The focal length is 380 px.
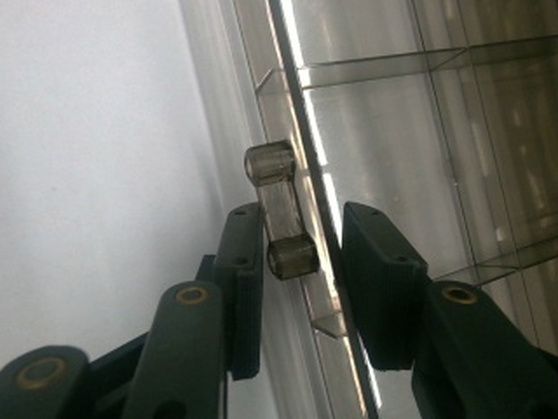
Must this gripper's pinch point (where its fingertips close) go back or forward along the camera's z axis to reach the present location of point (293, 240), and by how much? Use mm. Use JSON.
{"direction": "back", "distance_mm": 24}

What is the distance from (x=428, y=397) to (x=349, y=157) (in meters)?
0.080

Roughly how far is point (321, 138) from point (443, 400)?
0.084 m

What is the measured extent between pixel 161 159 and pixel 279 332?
2.33 inches

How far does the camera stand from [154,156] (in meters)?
0.109

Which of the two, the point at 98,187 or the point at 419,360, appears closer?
the point at 419,360

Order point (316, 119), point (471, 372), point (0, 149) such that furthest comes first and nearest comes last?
point (316, 119) → point (0, 149) → point (471, 372)

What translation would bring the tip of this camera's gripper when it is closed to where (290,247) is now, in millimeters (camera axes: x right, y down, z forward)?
(-1, 2, -25)

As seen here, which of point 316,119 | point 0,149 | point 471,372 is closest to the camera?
point 471,372

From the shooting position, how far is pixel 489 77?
14.1 cm

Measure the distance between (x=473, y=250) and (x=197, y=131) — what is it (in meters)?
0.108

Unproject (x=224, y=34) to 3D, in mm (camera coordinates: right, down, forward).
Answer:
(-17, -55, 117)

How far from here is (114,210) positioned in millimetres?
104

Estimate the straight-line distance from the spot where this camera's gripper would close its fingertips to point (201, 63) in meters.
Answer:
0.058

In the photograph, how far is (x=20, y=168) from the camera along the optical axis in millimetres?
97

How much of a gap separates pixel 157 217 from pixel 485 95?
0.408ft

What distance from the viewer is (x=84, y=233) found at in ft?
0.332

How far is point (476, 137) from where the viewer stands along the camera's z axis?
0.479 feet

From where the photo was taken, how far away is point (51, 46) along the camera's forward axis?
10.1cm

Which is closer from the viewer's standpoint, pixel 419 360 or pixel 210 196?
pixel 419 360

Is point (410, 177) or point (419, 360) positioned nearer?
point (419, 360)

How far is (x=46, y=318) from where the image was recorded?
9.7cm

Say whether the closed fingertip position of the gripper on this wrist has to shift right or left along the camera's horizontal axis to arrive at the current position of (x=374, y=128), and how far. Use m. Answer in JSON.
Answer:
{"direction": "right", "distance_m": 0.029}

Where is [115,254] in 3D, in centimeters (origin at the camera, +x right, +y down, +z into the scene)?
(-4.6, 1.2, 10.4)

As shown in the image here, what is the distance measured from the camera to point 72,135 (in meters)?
0.102

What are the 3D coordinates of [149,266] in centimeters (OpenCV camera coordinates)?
(-3.7, 1.6, 10.6)

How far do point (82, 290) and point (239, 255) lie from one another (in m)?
0.056
